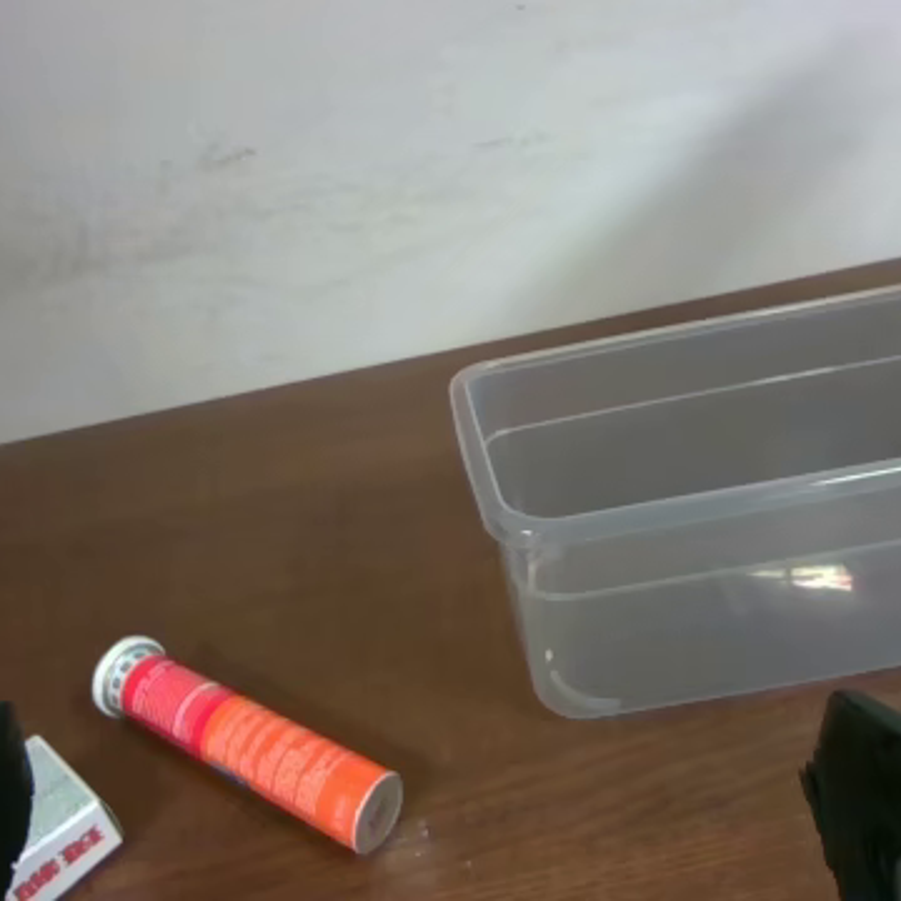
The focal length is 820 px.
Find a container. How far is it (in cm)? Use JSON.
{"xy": [784, 516], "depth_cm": 25.4}
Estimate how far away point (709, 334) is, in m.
0.336
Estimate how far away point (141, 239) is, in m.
0.566
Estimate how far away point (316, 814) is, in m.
0.268
